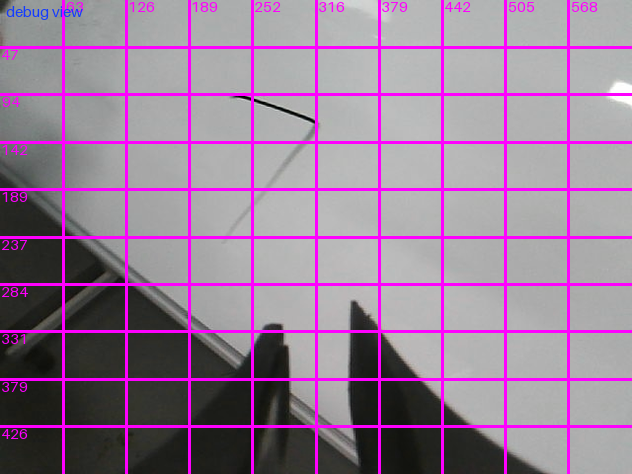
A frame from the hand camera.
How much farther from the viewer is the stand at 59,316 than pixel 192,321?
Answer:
Roughly 69.1 cm
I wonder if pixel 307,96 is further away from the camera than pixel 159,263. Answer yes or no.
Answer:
No
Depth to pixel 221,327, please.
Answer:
Roughly 50.0 cm
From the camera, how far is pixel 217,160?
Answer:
Roughly 46.4 cm
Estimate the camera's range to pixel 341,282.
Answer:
Roughly 41.0 cm
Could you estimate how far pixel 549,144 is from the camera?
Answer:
Roughly 30.6 cm
